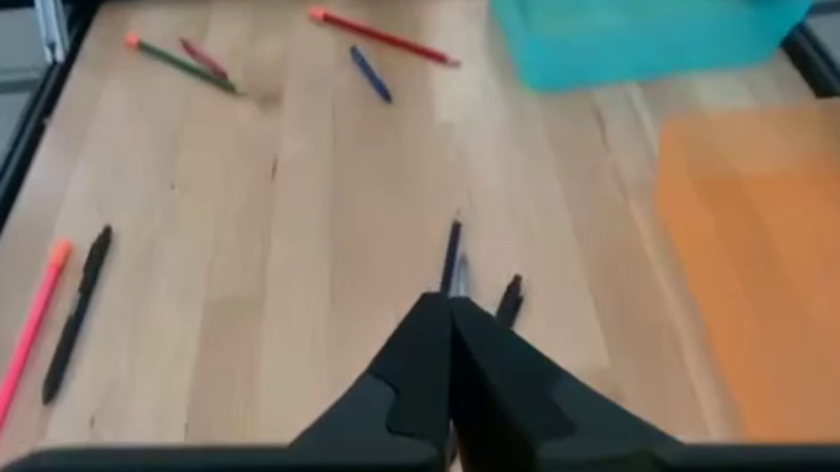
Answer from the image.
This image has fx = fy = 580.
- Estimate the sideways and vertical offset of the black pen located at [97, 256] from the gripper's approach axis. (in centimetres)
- 25.1 cm to the left, then 13.3 cm down.
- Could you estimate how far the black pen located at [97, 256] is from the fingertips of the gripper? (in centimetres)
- 43.1 cm.
